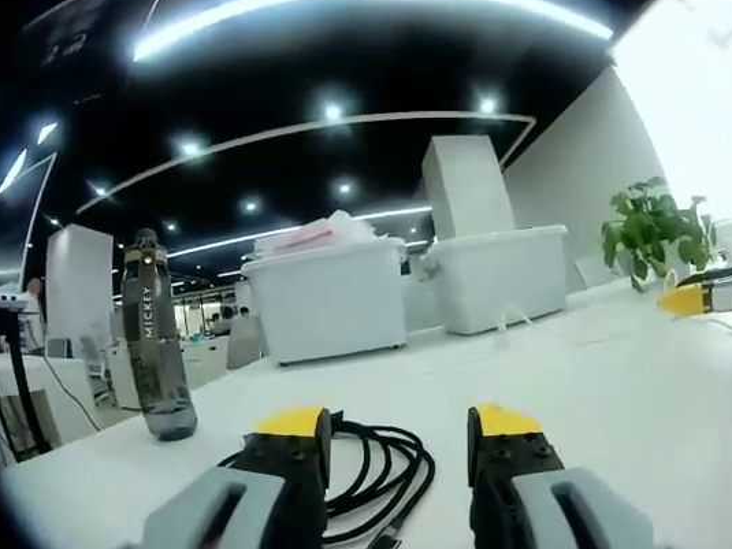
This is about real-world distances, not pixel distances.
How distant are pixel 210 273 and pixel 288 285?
562.5cm

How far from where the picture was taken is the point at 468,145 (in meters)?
2.992

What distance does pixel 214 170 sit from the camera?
11.012 feet

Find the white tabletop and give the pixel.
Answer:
(664, 401)

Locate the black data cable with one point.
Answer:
[363, 473]

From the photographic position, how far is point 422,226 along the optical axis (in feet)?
18.262

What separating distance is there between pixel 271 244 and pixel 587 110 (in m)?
3.259

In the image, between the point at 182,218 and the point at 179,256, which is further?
the point at 179,256

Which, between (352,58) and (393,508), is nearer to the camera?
(393,508)

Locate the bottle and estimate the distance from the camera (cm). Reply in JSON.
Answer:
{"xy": [155, 336], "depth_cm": 22.8}

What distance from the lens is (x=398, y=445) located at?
20.0 cm

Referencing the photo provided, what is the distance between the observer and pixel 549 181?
9.924 feet

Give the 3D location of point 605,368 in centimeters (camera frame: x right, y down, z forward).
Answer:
(25.4, 10.6, 21.9)

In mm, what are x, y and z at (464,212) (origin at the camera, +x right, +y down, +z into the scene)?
(1026, -649, 2859)

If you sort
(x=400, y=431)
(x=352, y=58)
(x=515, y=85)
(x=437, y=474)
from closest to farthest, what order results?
(x=437, y=474) → (x=400, y=431) → (x=352, y=58) → (x=515, y=85)

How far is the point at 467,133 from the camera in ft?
10.718

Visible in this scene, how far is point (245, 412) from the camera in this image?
0.346 metres

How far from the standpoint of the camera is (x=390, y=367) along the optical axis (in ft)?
1.696

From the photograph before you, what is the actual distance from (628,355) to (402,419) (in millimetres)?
275

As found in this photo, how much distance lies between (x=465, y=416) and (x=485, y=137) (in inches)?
140.97
